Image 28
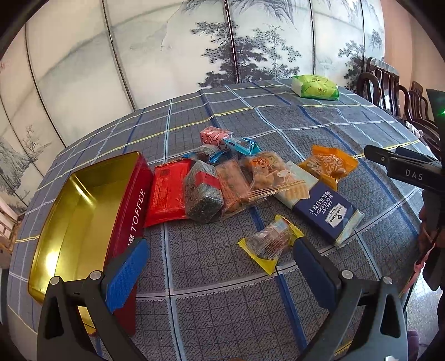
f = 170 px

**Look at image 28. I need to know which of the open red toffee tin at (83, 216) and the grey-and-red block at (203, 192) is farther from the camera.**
the open red toffee tin

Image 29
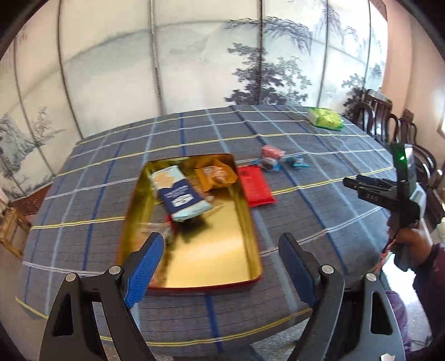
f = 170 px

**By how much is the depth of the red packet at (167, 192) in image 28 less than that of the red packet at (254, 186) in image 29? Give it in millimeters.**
103 millimetres

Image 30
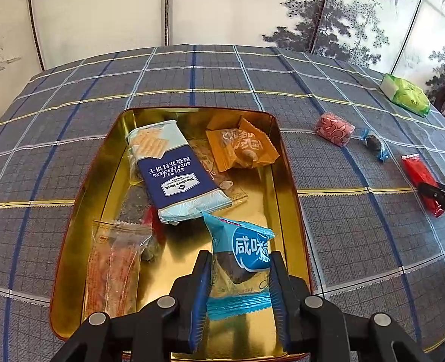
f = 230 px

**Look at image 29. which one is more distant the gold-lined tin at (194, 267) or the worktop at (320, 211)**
the worktop

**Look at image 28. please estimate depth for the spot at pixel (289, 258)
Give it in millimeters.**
145 millimetres

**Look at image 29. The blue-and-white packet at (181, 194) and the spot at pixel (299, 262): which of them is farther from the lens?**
the blue-and-white packet at (181, 194)

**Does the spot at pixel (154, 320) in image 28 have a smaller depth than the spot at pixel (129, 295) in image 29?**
no

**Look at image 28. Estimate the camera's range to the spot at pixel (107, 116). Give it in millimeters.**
640 millimetres

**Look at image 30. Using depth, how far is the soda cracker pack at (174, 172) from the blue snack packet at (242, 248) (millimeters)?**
107 millimetres

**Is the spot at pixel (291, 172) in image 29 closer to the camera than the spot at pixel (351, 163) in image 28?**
no

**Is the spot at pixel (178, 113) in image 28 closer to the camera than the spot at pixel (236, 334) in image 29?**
no

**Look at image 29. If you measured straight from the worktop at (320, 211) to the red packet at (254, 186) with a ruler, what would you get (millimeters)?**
135 millimetres

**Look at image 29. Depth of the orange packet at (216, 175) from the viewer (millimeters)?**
304 millimetres

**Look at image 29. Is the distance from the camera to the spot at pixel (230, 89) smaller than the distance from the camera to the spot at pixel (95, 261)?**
no

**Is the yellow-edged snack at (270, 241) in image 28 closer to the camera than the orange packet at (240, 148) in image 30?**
yes

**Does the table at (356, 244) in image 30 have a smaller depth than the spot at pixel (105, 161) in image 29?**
yes

